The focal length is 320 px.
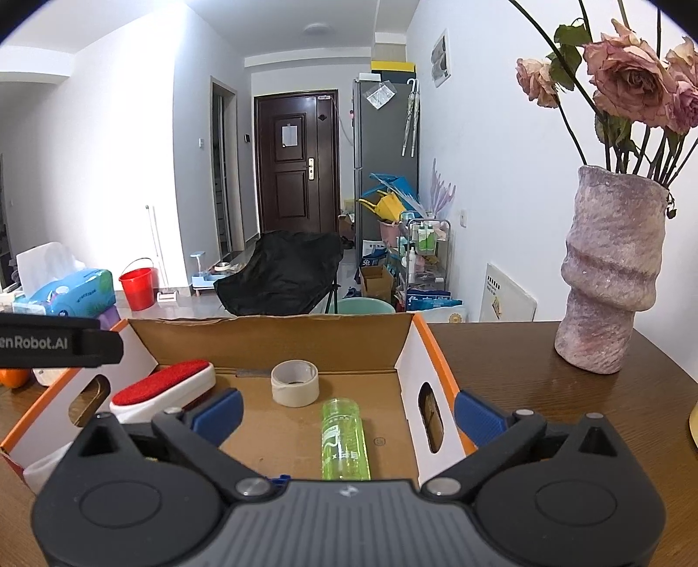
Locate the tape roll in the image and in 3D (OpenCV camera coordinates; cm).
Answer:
(294,383), at (-5.6, 6.8, 31.6)

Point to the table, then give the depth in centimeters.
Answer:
[523, 371], 33.7 centimeters

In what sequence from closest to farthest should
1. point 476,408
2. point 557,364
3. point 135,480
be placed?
point 135,480
point 476,408
point 557,364

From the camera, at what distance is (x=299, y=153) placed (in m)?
4.042

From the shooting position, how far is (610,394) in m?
0.277

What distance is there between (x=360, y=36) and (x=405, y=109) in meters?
1.655

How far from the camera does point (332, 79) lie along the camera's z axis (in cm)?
353.1

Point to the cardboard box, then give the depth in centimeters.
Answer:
(271, 338), 32.2 centimeters

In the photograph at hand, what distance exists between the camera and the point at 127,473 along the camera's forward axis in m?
0.050

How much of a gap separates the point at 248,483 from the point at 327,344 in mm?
270

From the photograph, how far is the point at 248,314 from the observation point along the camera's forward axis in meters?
1.365

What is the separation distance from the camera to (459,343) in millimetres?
398

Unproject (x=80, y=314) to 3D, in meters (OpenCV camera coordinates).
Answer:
(-0.334, 0.000, 0.298)

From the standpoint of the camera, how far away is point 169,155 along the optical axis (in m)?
2.053

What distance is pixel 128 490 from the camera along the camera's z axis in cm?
4.5

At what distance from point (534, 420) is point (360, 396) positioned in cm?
23.7

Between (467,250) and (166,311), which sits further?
(166,311)

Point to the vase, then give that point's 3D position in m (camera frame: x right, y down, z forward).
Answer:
(611, 279), at (0.281, -0.038, 0.265)

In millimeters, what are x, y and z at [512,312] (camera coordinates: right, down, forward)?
(578, -8, 1059)

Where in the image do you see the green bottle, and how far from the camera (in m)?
(344,438), 0.220 m

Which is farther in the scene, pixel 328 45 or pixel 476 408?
pixel 328 45

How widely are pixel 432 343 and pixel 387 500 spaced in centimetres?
21.6
